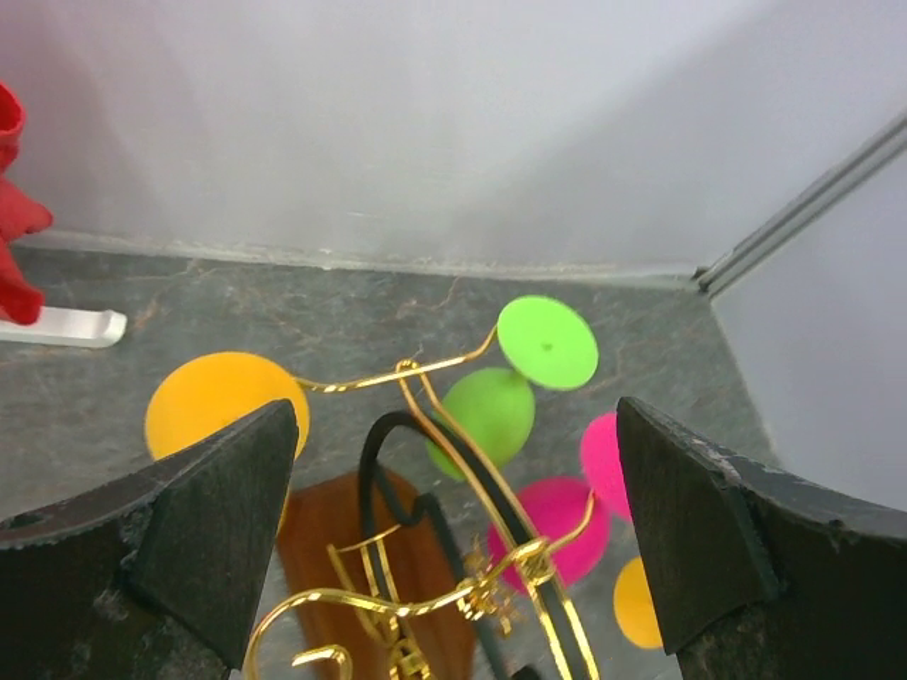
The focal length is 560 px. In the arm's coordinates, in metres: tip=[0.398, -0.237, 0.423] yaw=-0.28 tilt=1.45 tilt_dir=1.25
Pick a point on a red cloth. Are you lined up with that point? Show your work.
Red cloth: at (23, 216)
Spot straight below the gripper: (299, 602)
Gap right in the image ≈ -0.235 m
Gap up in the image ≈ 0.211 m
Image right, in the arm's axes = (cos(yaw), sin(yaw)) = (cos(-0.28), sin(-0.28)) = (0.961, -0.276)
Image up, in the arm's axes = (-sin(yaw), cos(yaw)) = (0.276, 0.961)
Move = gap right × image right + gap up × image up = -0.235 × (0.961, -0.276) + 0.211 × (0.276, 0.961) = (-0.168, 0.268) m
New position = tip + move = (0.398, -0.237) + (-0.168, 0.268) = (0.230, 0.031) m
Distance to move = √((-0.168)² + 0.268²) = 0.316 m
Lined up (within 0.02 m)? 0.316 ≥ 0.02, so no
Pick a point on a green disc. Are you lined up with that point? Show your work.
Green disc: at (546, 340)
Spot straight below the gripper: (299, 602)
Gap right in the image ≈ 0.121 m
Gap up in the image ≈ 0.140 m
Image right, in the arm's axes = (cos(yaw), sin(yaw)) = (cos(-0.28), sin(-0.28)) = (0.961, -0.276)
Image up, in the arm's axes = (-sin(yaw), cos(yaw)) = (0.276, 0.961)
Move = gap right × image right + gap up × image up = 0.121 × (0.961, -0.276) + 0.140 × (0.276, 0.961) = (0.155, 0.101) m
New position = tip + move = (0.398, -0.237) + (0.155, 0.101) = (0.553, -0.136) m
Distance to move = √(0.155² + 0.101²) = 0.185 m
Lined up (within 0.02 m)? 0.185 ≥ 0.02, so no
